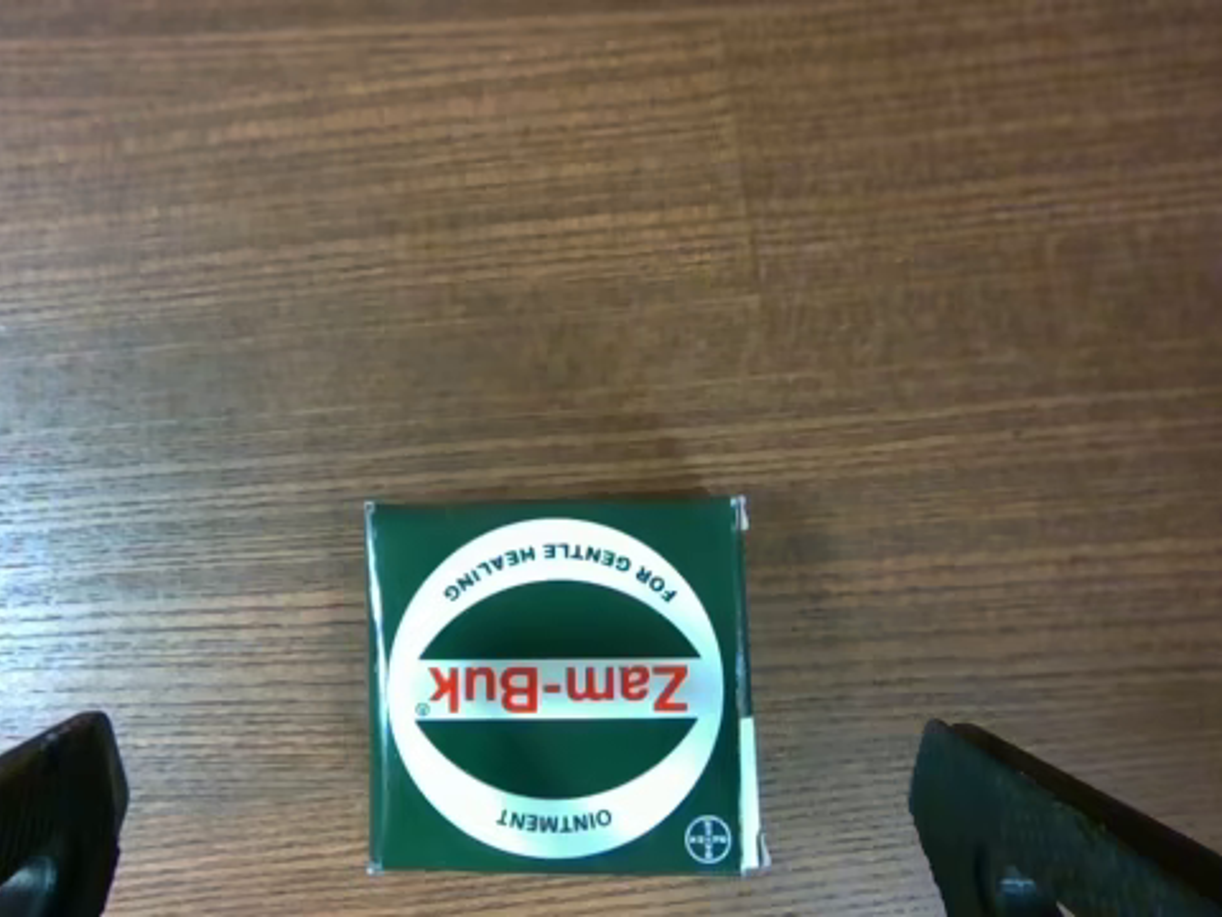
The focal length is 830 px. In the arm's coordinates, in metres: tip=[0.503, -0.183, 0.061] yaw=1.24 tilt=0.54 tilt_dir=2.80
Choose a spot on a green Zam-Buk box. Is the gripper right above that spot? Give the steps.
Green Zam-Buk box: pixel (561, 689)
Spot straight below the gripper: (538, 686)
Error right in the image ~ 0.004 m
Error up in the image ~ -0.001 m
Image right, in the arm's axes = (cos(yaw), sin(yaw)) = (cos(1.24), sin(1.24)) = (0.325, 0.946)
Image up, in the arm's axes = (-sin(yaw), cos(yaw)) = (-0.946, 0.325)
Move = error right * image right + error up * image up = 0.004 * (0.325, 0.946) + (-0.001) * (-0.946, 0.325) = (0.002, 0.003) m
Target = tip + move = (0.503, -0.183) + (0.002, 0.003) = (0.505, -0.180) m
Length of the move = sqrt(0.002**2 + 0.003**2) = 0.004 m
Lined up (within 0.02 m)? 0.004 < 0.02, so yes
